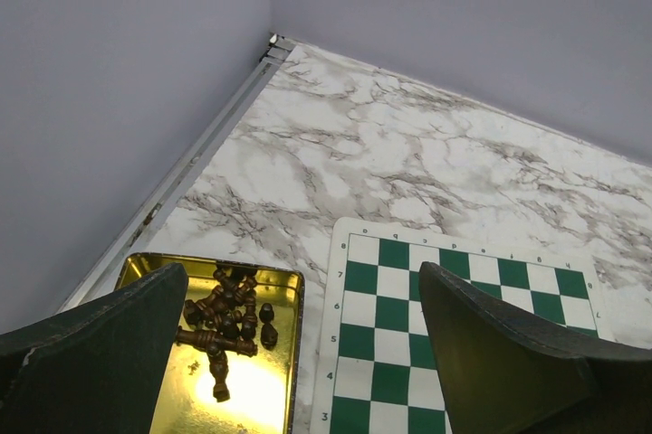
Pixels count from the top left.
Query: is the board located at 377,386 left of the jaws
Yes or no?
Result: no
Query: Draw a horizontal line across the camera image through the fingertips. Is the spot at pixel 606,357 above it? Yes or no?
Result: no
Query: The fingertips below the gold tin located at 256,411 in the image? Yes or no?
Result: no
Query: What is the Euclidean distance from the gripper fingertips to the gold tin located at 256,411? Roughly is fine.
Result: around 27 centimeters
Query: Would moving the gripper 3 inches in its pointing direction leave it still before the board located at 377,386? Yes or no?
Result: no
